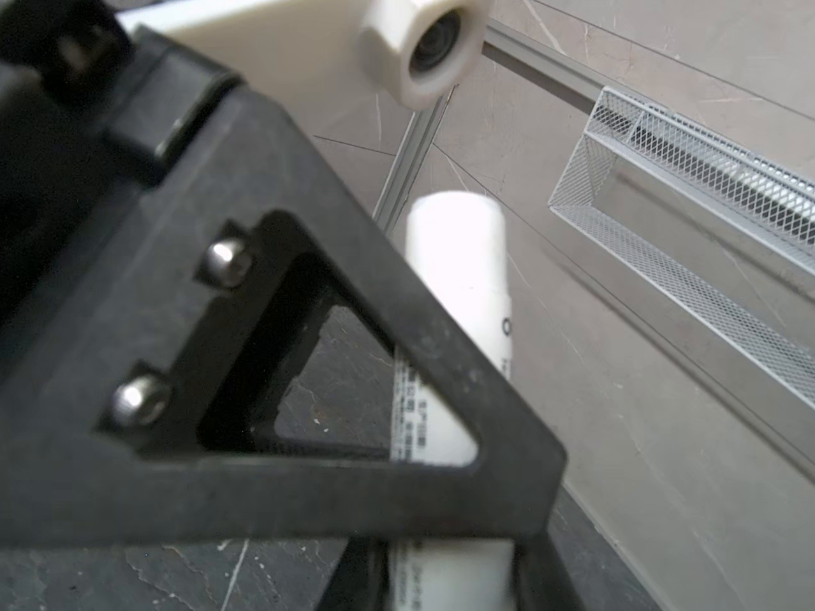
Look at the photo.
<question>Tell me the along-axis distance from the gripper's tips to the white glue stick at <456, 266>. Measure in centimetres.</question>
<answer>About 1.2 centimetres along the axis.</answer>
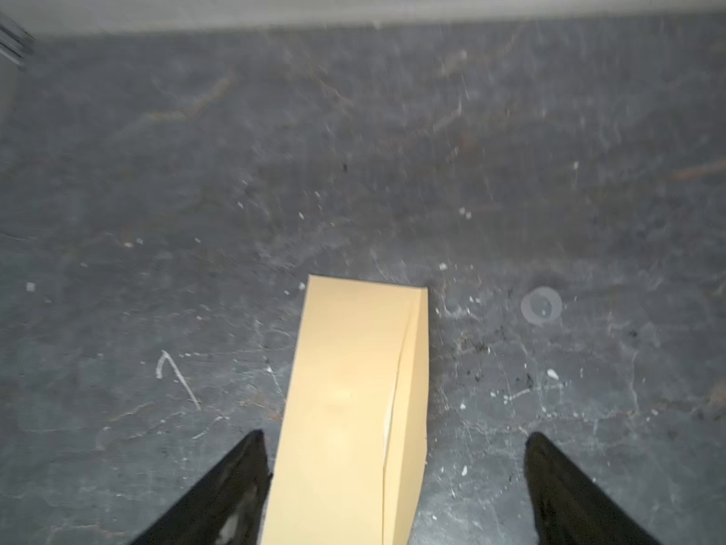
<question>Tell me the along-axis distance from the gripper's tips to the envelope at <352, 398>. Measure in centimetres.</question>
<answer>About 13.5 centimetres along the axis.</answer>
